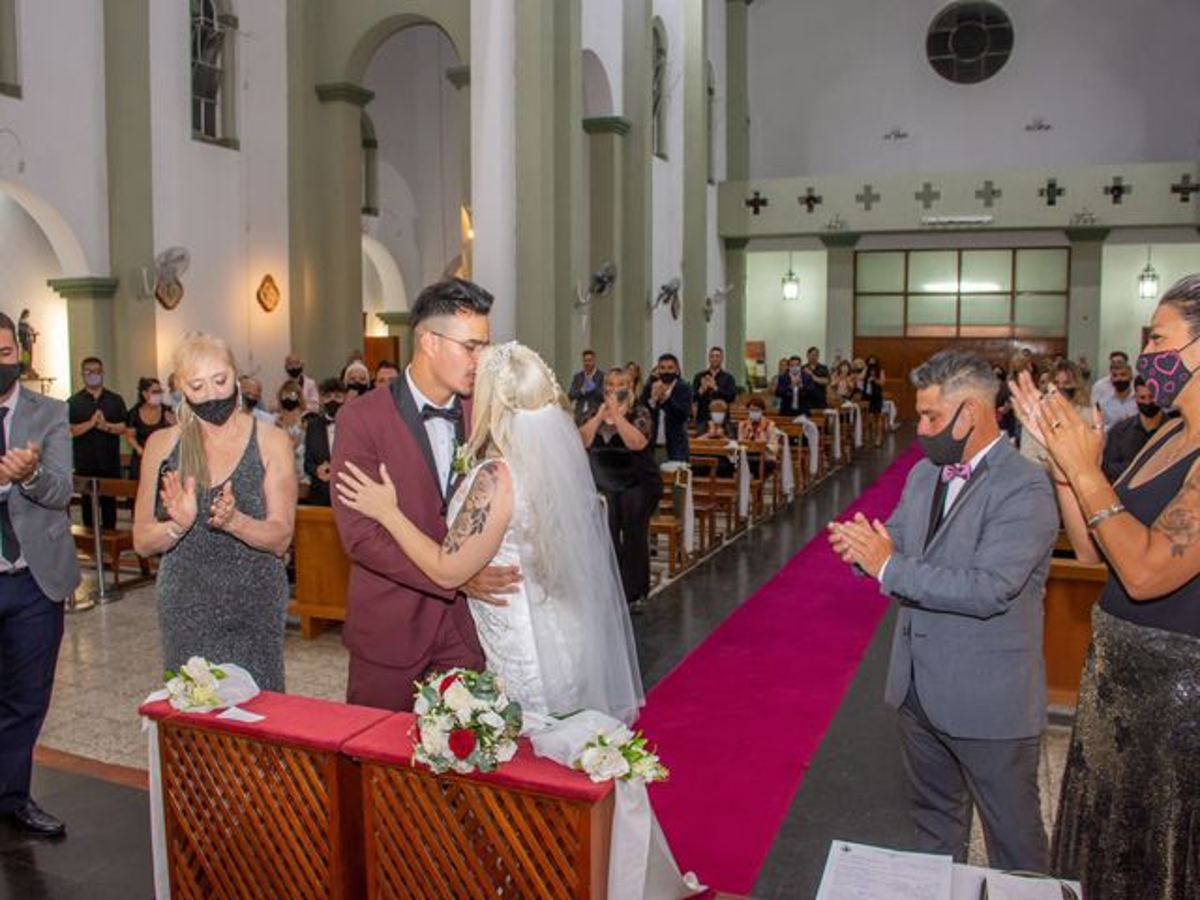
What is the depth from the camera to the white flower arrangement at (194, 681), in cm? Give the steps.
Opposite edges: (164, 685), (220, 684)
Physical size across the line of sight: about 15.6 cm
Apparent size = sqrt((220 - 164)^2 + (685 - 684)^2) = 56 px
Focal length: about 1130 px
Distance from the camera = focal length * physical size / apparent size = 1130 * 15.6 / 56 = 314.8 cm
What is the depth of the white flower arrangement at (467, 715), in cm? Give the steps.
Opposite edges: (413, 722), (522, 722)
Physical size across the line of sight: about 25.4 cm
Apparent size = 522 - 413 = 109 px
Distance from the camera = focal length * physical size / apparent size = 1130 * 25.4 / 109 = 263.3 cm
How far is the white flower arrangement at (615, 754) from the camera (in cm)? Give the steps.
Opposite edges: (573, 764), (668, 768)
Physical size across the line of sight: about 22.0 cm
Apparent size = sqrt((668 - 573)^2 + (768 - 764)^2) = 95 px
Distance from the camera = focal length * physical size / apparent size = 1130 * 22.0 / 95 = 261.7 cm
